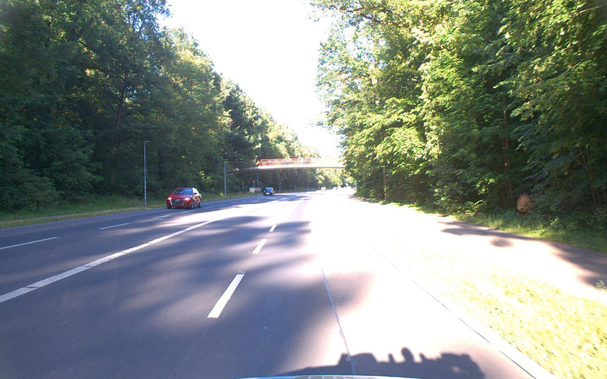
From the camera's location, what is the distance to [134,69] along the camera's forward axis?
39353mm

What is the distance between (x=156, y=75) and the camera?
146 feet

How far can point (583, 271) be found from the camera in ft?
31.1

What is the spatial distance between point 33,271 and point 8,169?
23.5 m

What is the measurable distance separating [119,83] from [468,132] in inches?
1317

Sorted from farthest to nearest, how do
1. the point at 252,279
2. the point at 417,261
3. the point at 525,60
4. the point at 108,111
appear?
the point at 108,111 > the point at 525,60 > the point at 417,261 > the point at 252,279

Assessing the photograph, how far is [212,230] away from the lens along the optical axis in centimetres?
1812

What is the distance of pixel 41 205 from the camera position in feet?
99.3

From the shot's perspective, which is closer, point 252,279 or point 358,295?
point 358,295

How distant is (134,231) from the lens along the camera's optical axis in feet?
55.8

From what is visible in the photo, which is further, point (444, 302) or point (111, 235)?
point (111, 235)

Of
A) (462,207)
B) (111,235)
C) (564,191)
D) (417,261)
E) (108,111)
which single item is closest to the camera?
(417,261)

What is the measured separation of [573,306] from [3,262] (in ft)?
32.8

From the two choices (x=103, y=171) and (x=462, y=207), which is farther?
(x=103, y=171)

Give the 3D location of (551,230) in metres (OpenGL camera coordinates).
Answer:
(7.30, -1.27, -15.34)

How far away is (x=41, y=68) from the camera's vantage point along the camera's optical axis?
26153mm

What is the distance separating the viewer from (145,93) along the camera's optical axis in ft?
137

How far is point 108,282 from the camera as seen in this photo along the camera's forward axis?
26.6 feet

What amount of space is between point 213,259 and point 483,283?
572 centimetres

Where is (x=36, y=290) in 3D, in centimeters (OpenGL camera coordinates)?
(-399, -145, -748)

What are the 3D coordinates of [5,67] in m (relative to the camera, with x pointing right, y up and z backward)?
(-13.95, 5.20, -23.47)

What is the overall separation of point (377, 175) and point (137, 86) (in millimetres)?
27972

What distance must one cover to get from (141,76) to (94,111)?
12.0 meters
